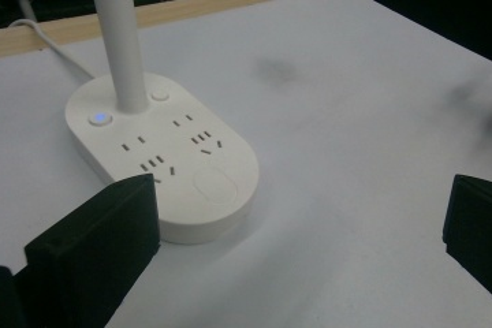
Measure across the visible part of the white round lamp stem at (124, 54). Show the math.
Real size ≈ 2.2 cm
Edge pixels: (108, 58), (140, 51)
Size in the image = √((140 − 108)² + (58 − 51)²) = 33 px
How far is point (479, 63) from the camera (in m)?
0.527
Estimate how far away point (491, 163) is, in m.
0.343
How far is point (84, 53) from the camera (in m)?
0.321
